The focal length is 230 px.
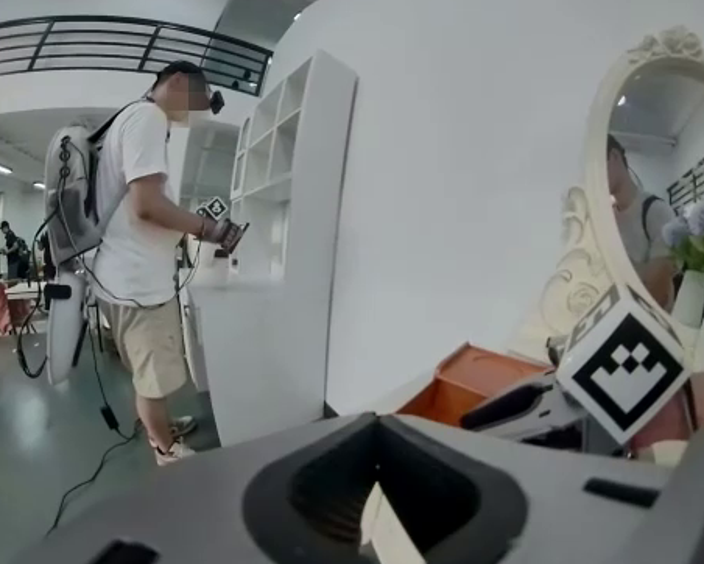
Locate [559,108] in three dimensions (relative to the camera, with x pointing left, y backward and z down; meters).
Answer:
(-0.480, -0.368, -0.434)

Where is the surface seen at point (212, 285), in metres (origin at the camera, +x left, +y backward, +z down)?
(0.667, -1.059, 0.012)

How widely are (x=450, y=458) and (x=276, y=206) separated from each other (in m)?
1.617

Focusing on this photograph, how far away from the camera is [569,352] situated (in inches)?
4.40

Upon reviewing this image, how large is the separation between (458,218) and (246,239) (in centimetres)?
123.3

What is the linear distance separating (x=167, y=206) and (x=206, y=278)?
2.336 ft

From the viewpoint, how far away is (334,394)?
1.168 meters

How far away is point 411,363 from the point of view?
772 millimetres

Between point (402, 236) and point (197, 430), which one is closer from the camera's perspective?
point (402, 236)

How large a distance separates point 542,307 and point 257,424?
1196 millimetres

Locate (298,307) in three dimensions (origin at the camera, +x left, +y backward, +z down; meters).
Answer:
(0.242, -1.045, 0.114)

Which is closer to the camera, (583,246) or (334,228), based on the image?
(583,246)

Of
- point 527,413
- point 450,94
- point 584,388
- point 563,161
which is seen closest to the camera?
point 584,388

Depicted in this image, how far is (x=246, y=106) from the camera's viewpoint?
7.636 feet

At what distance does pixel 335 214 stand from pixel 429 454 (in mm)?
1095

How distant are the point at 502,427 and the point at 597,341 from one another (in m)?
0.102

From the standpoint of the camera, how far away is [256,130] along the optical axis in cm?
130.2

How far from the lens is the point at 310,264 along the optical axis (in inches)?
41.30

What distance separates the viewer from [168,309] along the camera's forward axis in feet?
2.302

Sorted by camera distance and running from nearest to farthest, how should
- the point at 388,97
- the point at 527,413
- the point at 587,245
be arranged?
the point at 527,413
the point at 587,245
the point at 388,97

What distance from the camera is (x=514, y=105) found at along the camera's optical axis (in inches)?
18.31

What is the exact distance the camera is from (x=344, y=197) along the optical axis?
42.03 inches

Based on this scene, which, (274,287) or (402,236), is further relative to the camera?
(274,287)
